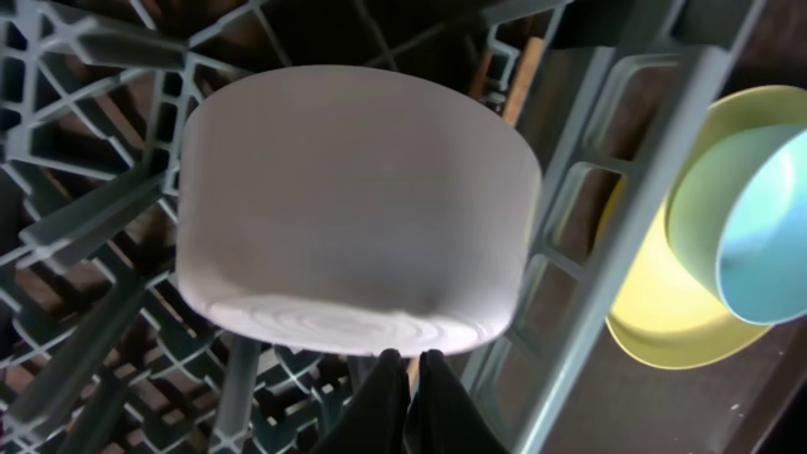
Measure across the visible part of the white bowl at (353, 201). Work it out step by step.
Actual size ≈ 9.8 cm
Edge pixels: (182, 193), (532, 228)
Size in the image = √((532 − 182)² + (228 − 193)²) = 352 px
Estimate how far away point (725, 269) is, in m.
0.276
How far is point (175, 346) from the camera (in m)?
0.192
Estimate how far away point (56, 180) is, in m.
0.170
